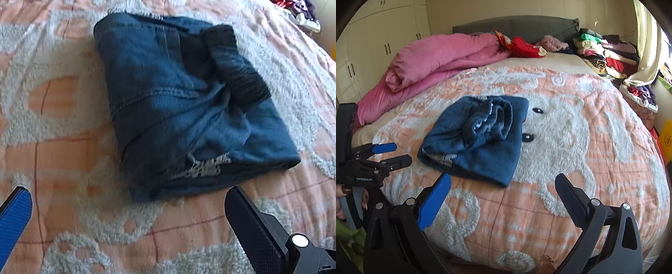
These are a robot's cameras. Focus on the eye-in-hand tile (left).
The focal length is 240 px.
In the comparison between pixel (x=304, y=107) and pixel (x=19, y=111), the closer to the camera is pixel (x=19, y=111).
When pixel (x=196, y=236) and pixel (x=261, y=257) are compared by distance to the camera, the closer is pixel (x=261, y=257).
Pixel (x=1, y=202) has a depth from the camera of thirteen centimetres.
